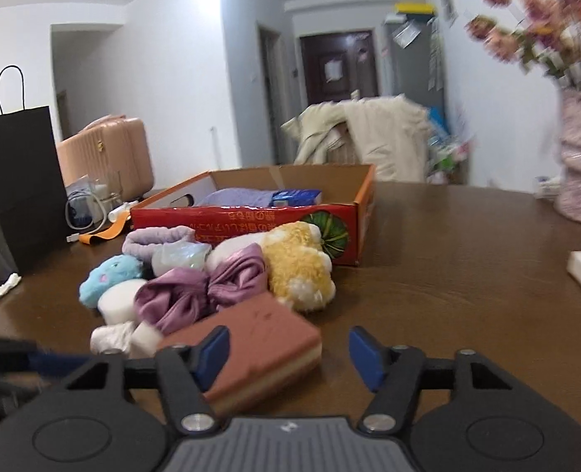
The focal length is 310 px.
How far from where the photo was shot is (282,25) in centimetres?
376.9

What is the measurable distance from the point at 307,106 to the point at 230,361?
16.458ft

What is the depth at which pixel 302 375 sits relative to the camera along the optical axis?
0.201m

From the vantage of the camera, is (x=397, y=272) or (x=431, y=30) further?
(x=431, y=30)

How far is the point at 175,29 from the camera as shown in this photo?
8.417ft

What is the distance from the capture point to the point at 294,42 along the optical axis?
4.202m

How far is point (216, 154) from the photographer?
3060mm

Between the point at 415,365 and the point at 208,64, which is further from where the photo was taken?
the point at 208,64

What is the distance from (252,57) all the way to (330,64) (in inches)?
67.07

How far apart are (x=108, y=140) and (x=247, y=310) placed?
68.5 centimetres

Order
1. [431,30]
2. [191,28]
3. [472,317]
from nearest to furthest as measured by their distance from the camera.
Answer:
[472,317], [431,30], [191,28]

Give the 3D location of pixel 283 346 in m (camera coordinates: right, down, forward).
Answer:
(-0.004, 0.070, 0.188)

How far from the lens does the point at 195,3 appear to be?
7.823 ft

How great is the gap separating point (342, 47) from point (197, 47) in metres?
2.494

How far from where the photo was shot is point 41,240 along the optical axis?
0.509 meters

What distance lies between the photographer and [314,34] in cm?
411.2

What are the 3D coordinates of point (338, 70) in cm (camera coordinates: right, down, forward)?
(73.9, -259.2, 427.6)

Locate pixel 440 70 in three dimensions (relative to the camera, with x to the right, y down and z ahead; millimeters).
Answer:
(1411, -1607, 2392)

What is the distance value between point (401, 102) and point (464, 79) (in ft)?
3.631

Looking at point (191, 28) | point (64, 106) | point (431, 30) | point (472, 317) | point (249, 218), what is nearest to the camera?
point (472, 317)

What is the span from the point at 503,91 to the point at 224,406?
141.1 centimetres

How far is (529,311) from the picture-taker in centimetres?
22.0

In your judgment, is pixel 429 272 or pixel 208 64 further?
pixel 208 64
